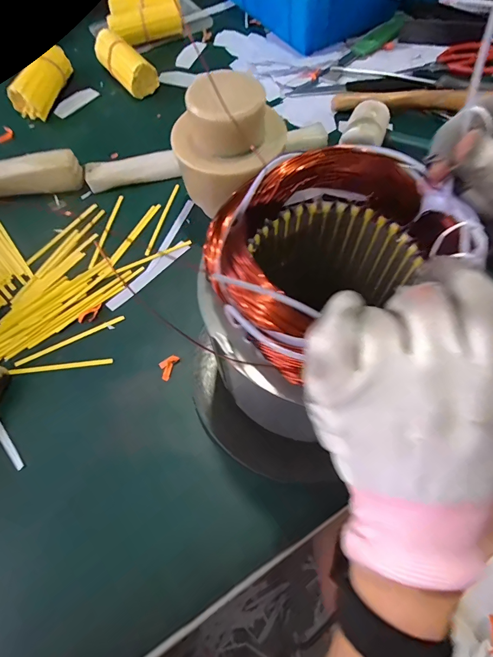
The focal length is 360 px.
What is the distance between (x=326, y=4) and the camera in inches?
19.65

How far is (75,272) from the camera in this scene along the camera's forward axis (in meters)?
0.389

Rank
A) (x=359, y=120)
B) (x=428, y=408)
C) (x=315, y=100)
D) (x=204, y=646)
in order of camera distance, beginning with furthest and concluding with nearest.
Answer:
(x=204, y=646), (x=315, y=100), (x=359, y=120), (x=428, y=408)

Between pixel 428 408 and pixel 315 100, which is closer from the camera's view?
pixel 428 408

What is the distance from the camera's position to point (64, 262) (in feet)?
1.299

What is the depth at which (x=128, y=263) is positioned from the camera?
39.6cm

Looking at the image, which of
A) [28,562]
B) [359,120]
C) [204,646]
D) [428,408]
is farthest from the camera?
[204,646]

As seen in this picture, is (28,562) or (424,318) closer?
(424,318)

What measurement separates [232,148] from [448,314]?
0.263m

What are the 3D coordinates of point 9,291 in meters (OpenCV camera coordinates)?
(-0.254, -0.040, 0.384)

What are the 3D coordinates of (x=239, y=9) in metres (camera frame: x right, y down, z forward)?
(-0.011, -0.529, 0.595)

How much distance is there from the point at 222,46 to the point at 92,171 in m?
0.315

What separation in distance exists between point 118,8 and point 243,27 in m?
0.192

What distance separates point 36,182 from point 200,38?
1.231ft

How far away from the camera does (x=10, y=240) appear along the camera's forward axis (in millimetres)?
412

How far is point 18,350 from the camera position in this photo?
34.9cm

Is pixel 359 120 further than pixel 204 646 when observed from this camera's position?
No

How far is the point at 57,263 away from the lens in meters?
0.397

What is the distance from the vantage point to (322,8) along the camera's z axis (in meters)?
0.497

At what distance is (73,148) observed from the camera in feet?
1.609

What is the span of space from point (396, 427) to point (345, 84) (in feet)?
1.737

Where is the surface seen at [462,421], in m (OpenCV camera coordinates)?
(0.083, 0.036, 0.138)

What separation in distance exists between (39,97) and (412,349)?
0.586 metres
